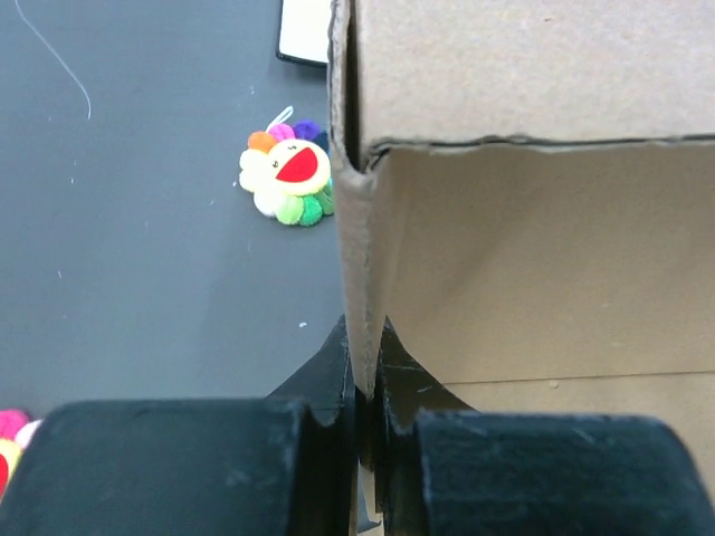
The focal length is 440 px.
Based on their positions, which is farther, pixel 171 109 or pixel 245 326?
pixel 171 109

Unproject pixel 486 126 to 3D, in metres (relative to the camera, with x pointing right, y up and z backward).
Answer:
(0.015, 0.018, -0.054)

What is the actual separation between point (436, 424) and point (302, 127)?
0.880ft

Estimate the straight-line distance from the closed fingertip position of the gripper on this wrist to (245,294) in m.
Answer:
0.114

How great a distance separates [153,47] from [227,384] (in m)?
0.277

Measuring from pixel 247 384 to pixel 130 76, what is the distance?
254mm

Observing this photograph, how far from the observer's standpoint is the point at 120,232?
258 mm

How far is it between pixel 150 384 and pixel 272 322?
0.221ft

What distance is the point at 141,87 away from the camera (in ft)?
1.037

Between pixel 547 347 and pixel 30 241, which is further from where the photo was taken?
pixel 30 241

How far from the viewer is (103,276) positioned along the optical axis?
0.245 metres

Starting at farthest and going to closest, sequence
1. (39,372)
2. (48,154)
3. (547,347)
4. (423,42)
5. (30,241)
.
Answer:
(48,154) > (30,241) > (39,372) > (547,347) > (423,42)

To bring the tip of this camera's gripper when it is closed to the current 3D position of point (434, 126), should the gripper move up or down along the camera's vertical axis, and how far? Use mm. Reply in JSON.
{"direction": "up", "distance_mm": 37}

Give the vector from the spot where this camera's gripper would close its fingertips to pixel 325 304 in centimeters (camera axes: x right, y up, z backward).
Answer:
(-2.2, 0.0, -9.1)

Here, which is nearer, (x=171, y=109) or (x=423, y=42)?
(x=423, y=42)

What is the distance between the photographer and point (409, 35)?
0.066m

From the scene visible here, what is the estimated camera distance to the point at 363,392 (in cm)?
9.2

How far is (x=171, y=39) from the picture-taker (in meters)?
0.342

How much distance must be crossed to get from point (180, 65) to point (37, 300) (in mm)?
199

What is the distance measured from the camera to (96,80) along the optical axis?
0.319 m

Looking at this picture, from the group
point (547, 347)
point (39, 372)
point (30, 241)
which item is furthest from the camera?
point (30, 241)

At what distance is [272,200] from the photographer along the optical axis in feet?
0.832

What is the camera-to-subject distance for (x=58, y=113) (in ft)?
0.993

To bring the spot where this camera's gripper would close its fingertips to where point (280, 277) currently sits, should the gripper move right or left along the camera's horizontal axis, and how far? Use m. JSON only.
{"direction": "left", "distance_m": 0.047}

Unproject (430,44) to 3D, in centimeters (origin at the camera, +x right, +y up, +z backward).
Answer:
(1.0, 3.3, -6.3)

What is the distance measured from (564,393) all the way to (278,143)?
21.2cm

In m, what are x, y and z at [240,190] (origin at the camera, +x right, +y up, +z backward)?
(-0.077, 0.049, -0.274)
